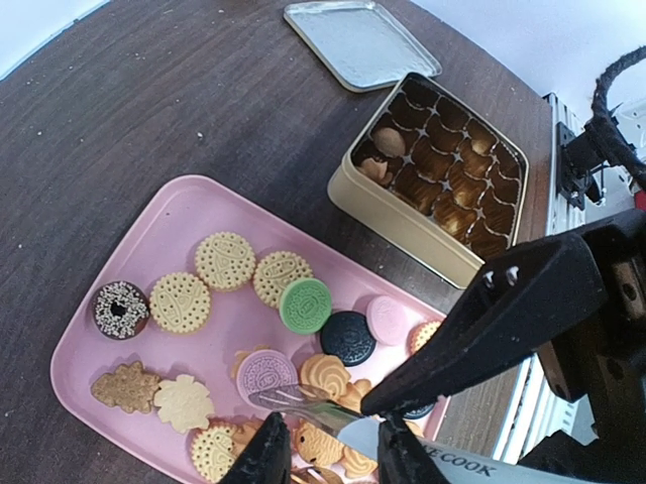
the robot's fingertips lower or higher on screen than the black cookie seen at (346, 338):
Lower.
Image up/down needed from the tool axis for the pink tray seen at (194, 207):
Up.
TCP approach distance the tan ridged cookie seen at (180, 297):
14 centimeters.
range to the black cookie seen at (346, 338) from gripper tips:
17 centimeters.
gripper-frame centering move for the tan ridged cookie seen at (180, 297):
12 centimeters left, then 4 centimeters down.
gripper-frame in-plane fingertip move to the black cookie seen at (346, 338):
1 centimeter right, then 8 centimeters down.
